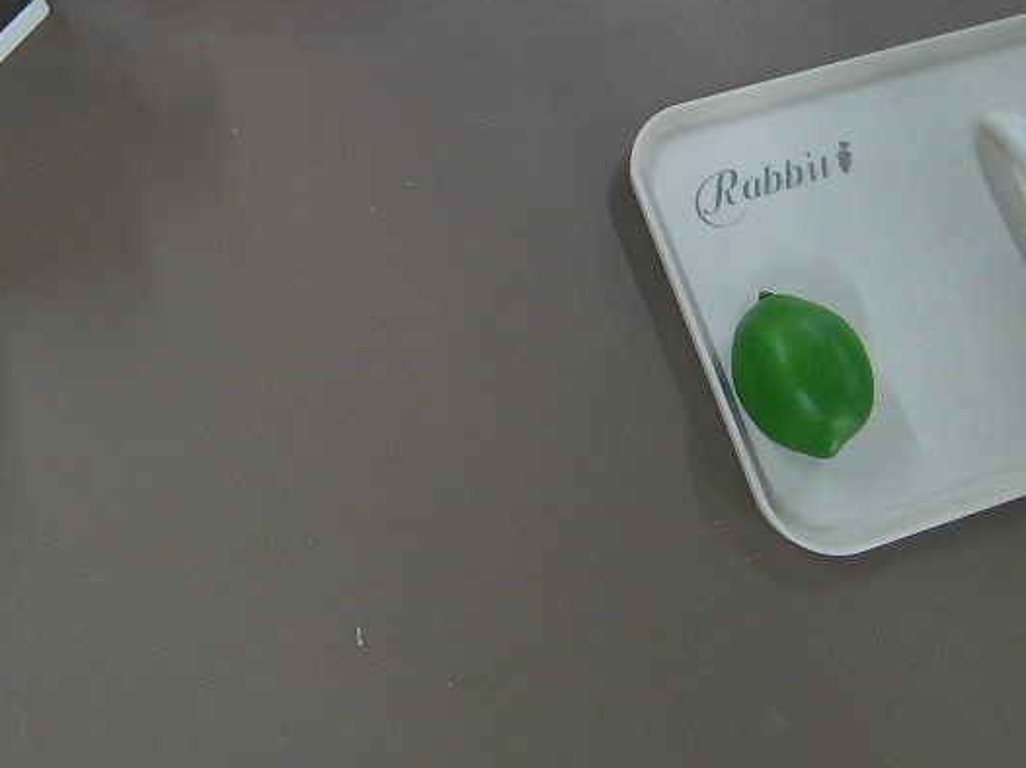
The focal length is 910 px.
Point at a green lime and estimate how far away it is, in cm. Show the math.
Position in the image: (802, 373)
Edge pixels: (743, 316), (858, 430)
Apparent span = sqrt((858 - 743)^2 + (430 - 316)^2) = 162 px
Physical span ≈ 6.6 cm
Depth = focal length * physical span / apparent span = 910 * 6.6 / 162 = 37.1 cm
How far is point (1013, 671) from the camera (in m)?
0.39
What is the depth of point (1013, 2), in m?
0.48
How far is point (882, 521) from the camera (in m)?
0.40
